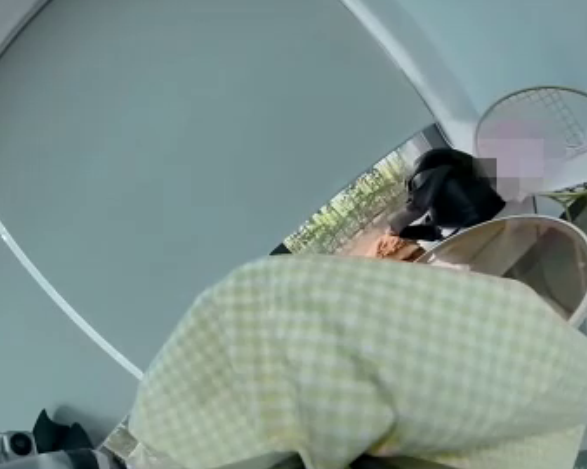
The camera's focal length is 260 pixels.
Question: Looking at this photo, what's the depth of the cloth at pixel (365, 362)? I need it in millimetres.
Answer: 81

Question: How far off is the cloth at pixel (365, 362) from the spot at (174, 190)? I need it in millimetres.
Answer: 1082

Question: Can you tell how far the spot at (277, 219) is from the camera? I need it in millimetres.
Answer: 1055

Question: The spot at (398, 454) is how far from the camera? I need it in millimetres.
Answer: 66

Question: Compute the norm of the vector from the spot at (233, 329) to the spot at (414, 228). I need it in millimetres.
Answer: 1064

